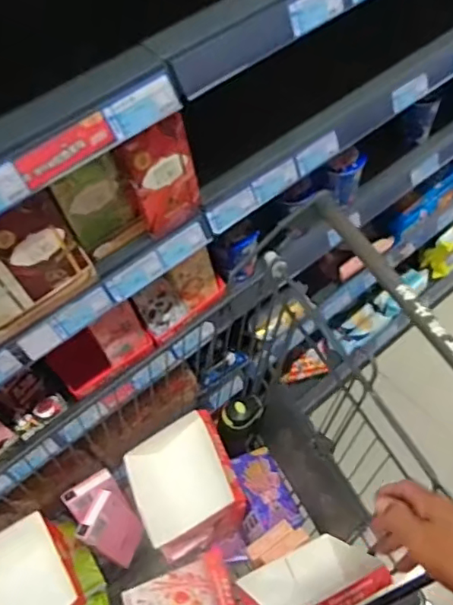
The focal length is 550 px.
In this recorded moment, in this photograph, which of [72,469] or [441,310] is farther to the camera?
[441,310]

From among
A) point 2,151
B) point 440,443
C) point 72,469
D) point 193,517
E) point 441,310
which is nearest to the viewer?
point 2,151

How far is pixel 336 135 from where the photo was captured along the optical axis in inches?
34.73

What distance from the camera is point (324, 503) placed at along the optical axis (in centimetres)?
84.6

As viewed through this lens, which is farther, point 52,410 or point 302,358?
point 302,358

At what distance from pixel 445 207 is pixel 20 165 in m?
1.05

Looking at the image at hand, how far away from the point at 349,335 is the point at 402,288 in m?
0.78

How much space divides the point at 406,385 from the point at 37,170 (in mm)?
1348

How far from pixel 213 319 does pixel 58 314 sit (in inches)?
9.01

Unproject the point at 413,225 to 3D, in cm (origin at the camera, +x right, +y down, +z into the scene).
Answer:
(44.3, -18.0, 128.5)

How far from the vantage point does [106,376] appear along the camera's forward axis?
92.1 centimetres

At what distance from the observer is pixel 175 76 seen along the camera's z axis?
63.9 cm

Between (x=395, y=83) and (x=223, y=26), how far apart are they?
0.38 metres

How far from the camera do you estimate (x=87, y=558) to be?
91.6cm

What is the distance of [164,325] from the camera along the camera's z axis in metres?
0.94

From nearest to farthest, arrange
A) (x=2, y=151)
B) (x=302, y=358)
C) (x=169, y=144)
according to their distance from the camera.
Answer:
1. (x=2, y=151)
2. (x=169, y=144)
3. (x=302, y=358)

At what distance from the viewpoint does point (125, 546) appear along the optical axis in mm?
971

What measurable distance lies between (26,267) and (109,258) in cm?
12.2

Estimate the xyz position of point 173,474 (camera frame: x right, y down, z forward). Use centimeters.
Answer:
(-8.7, 28.7, 91.1)

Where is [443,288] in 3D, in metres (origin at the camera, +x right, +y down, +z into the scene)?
(0.626, -0.039, 1.547)

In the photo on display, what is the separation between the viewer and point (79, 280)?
747 mm

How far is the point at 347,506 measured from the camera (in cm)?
79.7

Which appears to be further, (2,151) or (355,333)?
(355,333)
